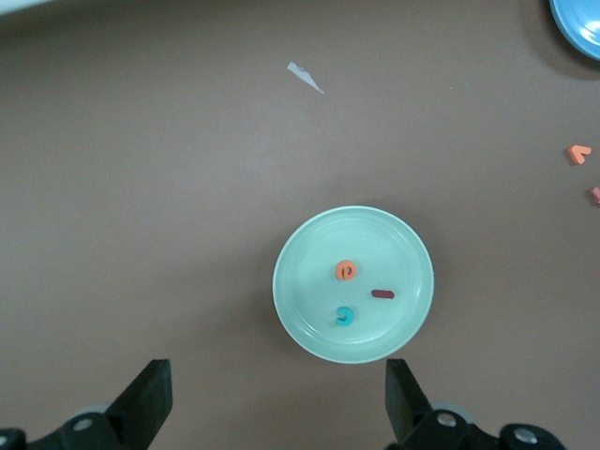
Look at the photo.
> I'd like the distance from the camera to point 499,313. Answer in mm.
Approximately 481 millimeters.
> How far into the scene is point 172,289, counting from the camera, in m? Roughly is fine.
It's roughly 0.45 meters from the lens.
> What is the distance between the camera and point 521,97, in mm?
About 453 millimeters.
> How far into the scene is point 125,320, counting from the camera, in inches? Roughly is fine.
That's 18 inches.
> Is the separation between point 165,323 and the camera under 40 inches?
Yes.
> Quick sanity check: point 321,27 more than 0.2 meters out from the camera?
Yes.
